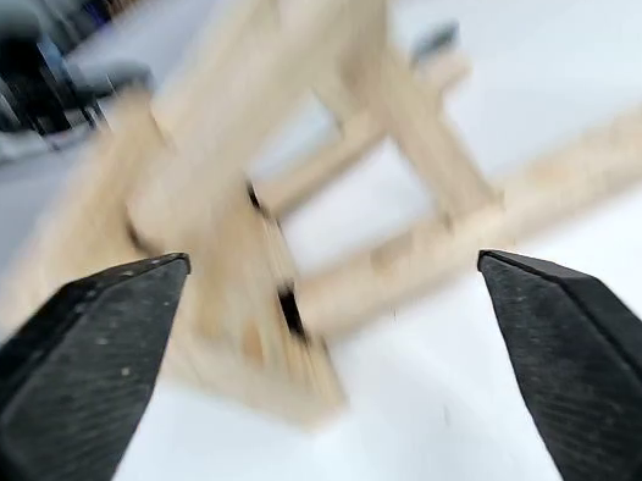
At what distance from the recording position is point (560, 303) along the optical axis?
66 mm

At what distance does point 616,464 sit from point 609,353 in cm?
1.7

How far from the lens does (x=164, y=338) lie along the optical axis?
87 mm

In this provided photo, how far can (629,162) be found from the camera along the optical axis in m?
0.189

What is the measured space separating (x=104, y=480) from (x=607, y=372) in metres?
0.084

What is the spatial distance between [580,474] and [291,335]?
0.141 meters

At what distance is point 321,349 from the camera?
0.659 ft

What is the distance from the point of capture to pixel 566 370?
0.064 metres

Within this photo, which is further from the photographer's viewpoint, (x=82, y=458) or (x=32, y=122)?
(x=32, y=122)

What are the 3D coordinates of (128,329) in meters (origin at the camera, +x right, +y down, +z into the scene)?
(-0.037, 0.017, 0.072)

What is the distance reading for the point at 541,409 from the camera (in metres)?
0.071

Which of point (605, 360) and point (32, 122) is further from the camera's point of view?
point (32, 122)

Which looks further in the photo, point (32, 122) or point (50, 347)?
point (32, 122)

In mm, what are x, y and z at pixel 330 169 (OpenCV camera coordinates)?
(8, -59, 308)

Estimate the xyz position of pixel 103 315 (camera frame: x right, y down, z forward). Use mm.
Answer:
(-38, 13, 65)

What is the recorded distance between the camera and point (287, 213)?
313 mm

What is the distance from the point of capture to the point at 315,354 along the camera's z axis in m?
0.193

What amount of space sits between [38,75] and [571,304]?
1.380 feet

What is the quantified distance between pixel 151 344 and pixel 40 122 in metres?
0.347

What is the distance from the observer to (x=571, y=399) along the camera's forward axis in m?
0.063

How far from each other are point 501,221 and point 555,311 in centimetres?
13.9
